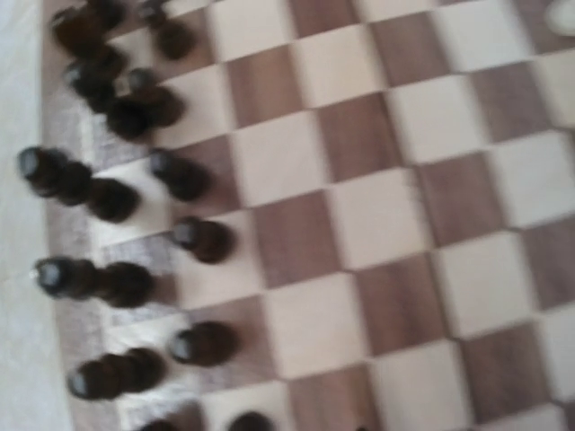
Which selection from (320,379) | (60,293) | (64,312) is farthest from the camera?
(64,312)

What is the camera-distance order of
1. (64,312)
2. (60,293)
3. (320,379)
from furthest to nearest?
(64,312), (320,379), (60,293)

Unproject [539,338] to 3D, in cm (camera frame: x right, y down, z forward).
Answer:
(8.5, 4.1, 13.8)

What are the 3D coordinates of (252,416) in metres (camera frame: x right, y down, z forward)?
(-0.011, 0.068, 0.148)

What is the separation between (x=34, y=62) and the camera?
0.23m

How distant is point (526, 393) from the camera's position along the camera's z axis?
13.5 cm

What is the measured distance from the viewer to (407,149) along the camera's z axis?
15.8 centimetres

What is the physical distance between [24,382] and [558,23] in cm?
27.7

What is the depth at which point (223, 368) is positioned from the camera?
15.3 cm

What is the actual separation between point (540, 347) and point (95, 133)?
7.32 inches

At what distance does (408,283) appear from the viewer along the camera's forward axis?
14.9 centimetres

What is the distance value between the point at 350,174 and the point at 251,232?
0.04 metres

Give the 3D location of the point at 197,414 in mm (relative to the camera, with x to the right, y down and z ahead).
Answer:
(-30, 69, 151)

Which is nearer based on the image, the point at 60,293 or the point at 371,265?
the point at 60,293

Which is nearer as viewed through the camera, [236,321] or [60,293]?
[60,293]

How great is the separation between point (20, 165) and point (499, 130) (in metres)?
0.16

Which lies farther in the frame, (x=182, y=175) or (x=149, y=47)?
(x=149, y=47)

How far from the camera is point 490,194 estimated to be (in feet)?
0.49

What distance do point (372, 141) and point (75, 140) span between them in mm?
121

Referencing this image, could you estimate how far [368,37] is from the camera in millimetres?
168

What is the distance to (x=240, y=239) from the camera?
0.16 m

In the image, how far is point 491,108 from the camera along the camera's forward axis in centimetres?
15.6

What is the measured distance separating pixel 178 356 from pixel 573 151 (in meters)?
0.15
